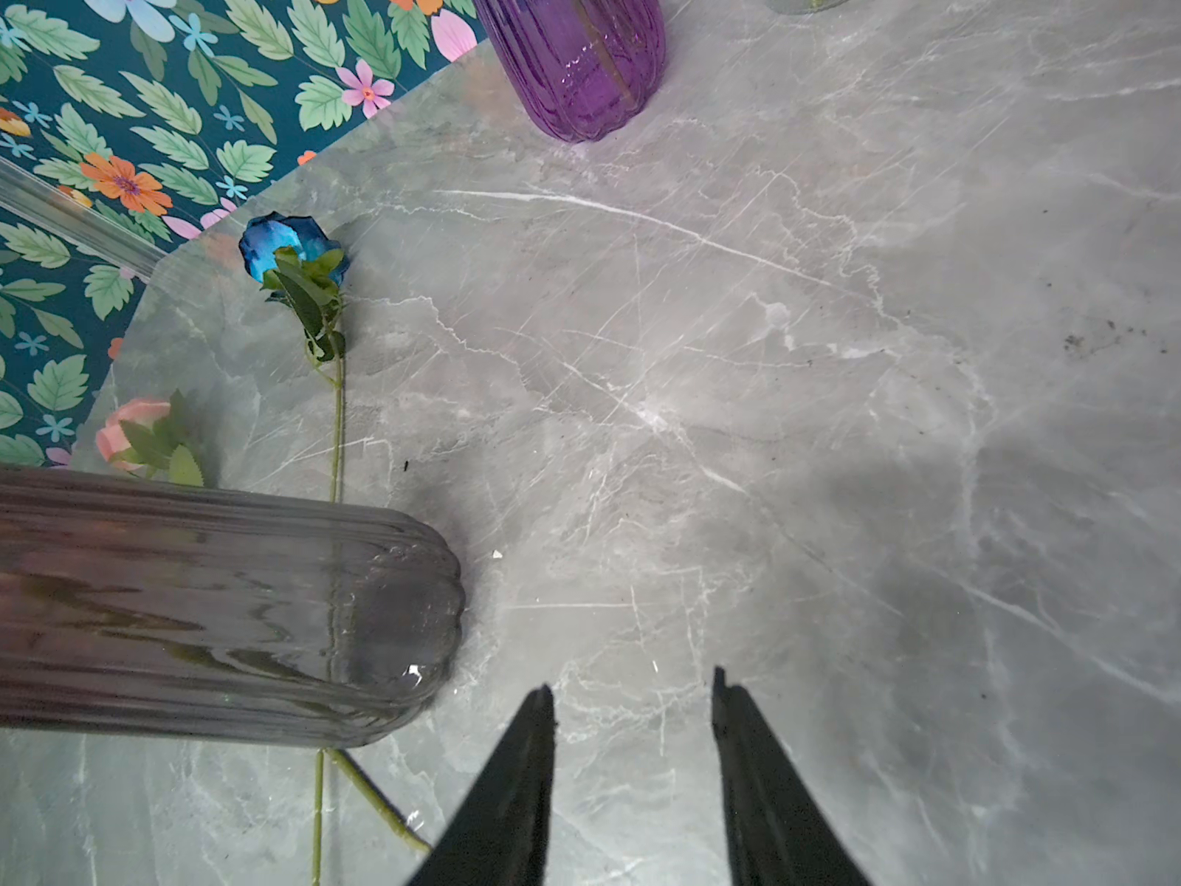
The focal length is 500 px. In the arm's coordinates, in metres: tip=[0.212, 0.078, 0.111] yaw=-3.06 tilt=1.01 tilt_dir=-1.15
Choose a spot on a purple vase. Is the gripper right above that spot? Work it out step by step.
Purple vase: at (582, 50)
Going straight down, the gripper lands at: (764, 699)
Offset right in the image ≈ -0.057 m
Offset up in the image ≈ 0.331 m
Image right, in the arm's axes = (cos(yaw), sin(yaw)) = (cos(-3.06), sin(-3.06)) = (-0.997, -0.082)
Image up, in the arm's axes = (-sin(yaw), cos(yaw)) = (0.082, -0.997)
Move = offset right × image right + offset up × image up = -0.057 × (-0.997, -0.082) + 0.331 × (0.082, -0.997) = (0.084, -0.325) m
New position = tip + move = (0.212, 0.078) + (0.084, -0.325) = (0.296, -0.247) m
Distance to move = √(0.084² + (-0.325)²) = 0.336 m
Lined up (within 0.02 m)? 0.336 ≥ 0.02, so no
